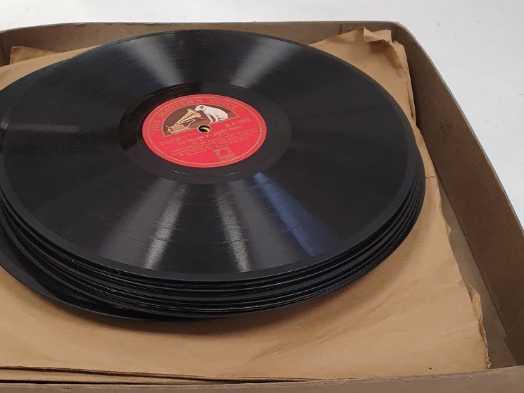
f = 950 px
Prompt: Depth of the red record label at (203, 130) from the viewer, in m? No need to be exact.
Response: 0.58

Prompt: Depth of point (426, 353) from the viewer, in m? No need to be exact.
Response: 0.49

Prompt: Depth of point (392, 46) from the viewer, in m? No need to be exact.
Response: 0.68

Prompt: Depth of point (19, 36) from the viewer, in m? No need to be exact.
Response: 0.71

